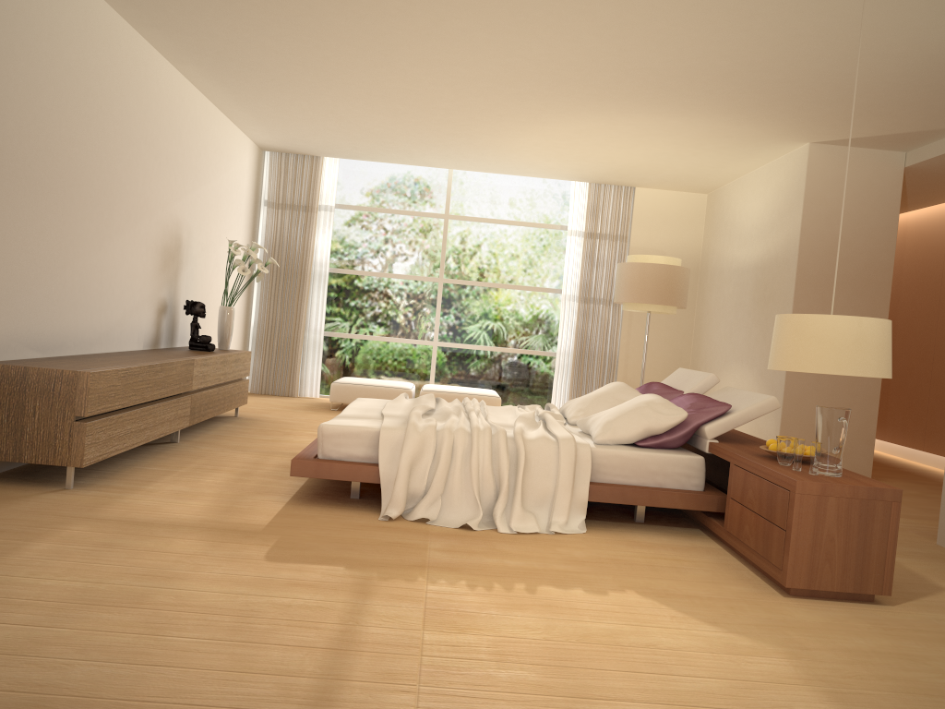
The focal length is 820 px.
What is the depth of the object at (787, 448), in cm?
416.4
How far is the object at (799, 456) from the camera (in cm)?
400.8
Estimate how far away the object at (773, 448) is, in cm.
440.4
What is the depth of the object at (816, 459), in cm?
392.1
